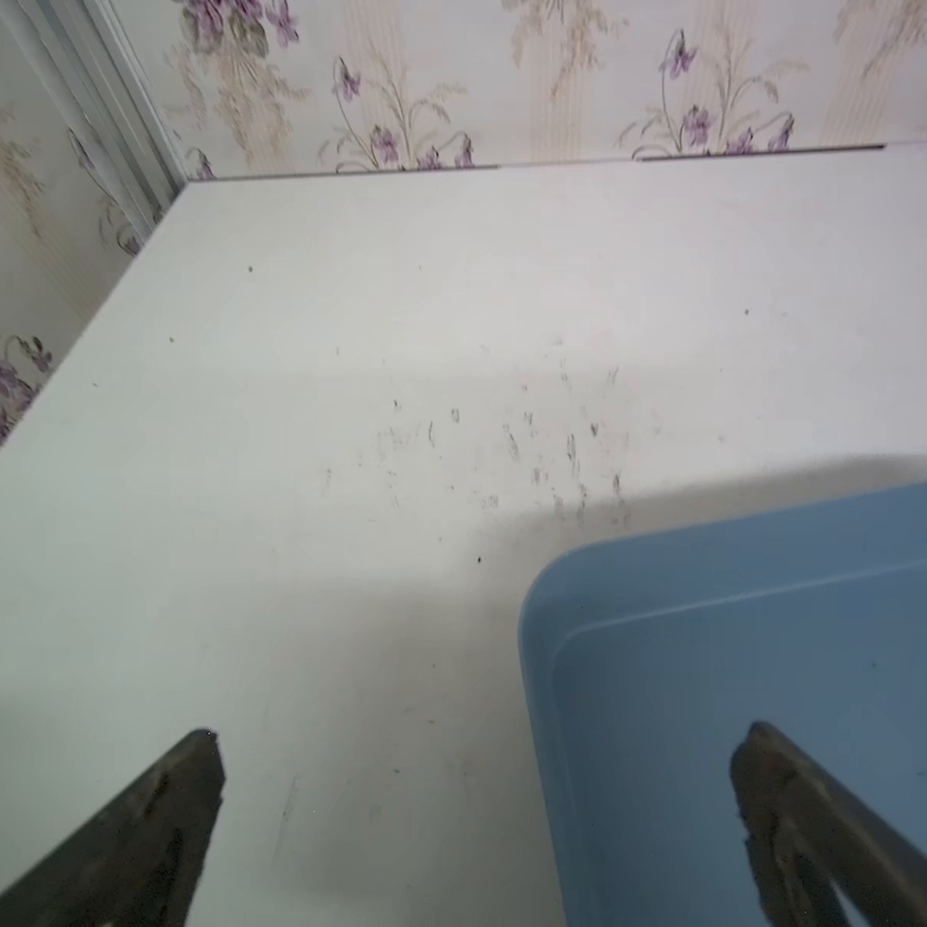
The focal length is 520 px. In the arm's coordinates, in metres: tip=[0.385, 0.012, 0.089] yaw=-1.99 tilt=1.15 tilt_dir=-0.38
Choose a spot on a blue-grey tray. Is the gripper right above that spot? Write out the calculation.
Blue-grey tray: pixel (874, 642)
Where the gripper would land: (507, 810)
Gap right in the picture ≈ 0.121 m
Gap up in the picture ≈ 0.042 m
Picture right, in the arm's axes = (cos(yaw), sin(yaw)) = (cos(-1.99), sin(-1.99)) = (-0.407, -0.913)
Picture up, in the arm's axes = (-sin(yaw), cos(yaw)) = (0.913, -0.407)
Move = gap right * picture right + gap up * picture up = 0.121 * (-0.407, -0.913) + 0.042 * (0.913, -0.407) = (-0.011, -0.128) m
Target = tip + move = (0.385, 0.012) + (-0.011, -0.128) = (0.374, -0.116) m
Length of the move = sqrt((-0.011)^2 + (-0.128)^2) = 0.128 m
Lined up (within 0.02 m)? 0.128 >= 0.02, so no
